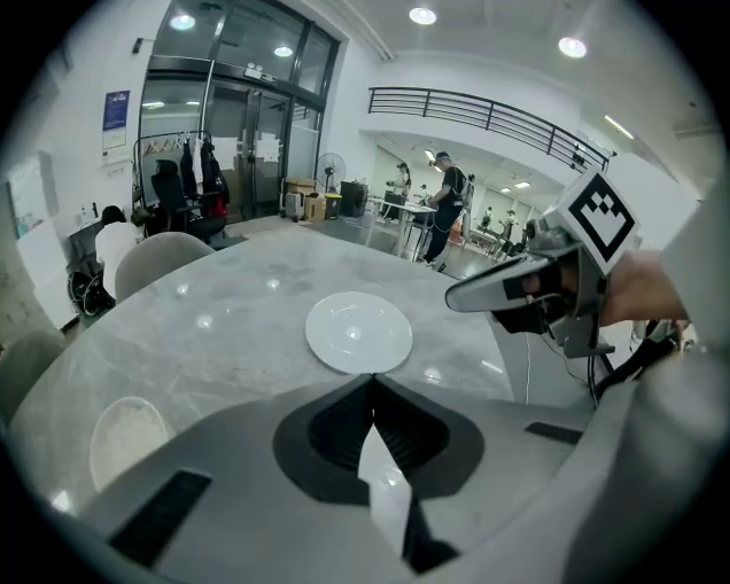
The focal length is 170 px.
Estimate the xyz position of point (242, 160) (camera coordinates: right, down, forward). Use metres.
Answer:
(-2.078, -2.214, 2.127)

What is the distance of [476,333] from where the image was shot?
289 mm

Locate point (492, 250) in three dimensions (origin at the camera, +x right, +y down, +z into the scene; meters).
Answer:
(3.338, -1.076, 3.813)

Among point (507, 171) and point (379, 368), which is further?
point (507, 171)

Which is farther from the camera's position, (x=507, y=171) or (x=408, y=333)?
(x=507, y=171)

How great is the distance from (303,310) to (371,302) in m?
0.115

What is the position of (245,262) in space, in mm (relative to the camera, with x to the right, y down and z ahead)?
(-275, -68, 349)

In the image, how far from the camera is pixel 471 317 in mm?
326

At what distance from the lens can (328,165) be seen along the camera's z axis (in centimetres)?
333.5

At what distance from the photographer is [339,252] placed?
466 mm

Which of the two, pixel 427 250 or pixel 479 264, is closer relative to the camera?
pixel 427 250

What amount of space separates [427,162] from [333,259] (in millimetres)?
5126

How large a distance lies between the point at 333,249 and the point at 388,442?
459mm

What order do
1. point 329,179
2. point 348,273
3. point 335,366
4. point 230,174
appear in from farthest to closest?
point 329,179 → point 230,174 → point 348,273 → point 335,366

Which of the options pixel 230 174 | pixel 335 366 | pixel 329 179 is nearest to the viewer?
pixel 335 366

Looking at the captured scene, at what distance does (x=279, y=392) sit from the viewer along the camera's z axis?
0.161 meters

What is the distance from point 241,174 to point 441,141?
4.278 metres

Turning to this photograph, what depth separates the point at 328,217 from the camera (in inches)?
133.11

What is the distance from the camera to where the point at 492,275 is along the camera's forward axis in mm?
136

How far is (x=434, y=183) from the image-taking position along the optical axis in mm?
3952

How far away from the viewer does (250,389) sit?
155 millimetres

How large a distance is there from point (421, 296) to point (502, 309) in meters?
0.232

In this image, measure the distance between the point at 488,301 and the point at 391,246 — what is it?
2701 millimetres
